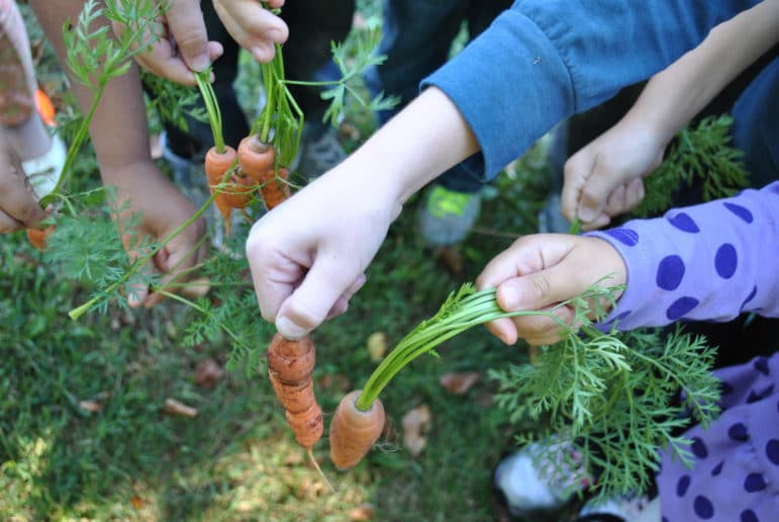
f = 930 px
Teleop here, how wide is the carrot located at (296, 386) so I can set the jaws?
Somewhere near 1.0 inches.
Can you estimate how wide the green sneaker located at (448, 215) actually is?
Roughly 2.9 inches.
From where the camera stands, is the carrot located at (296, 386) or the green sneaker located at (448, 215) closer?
the carrot
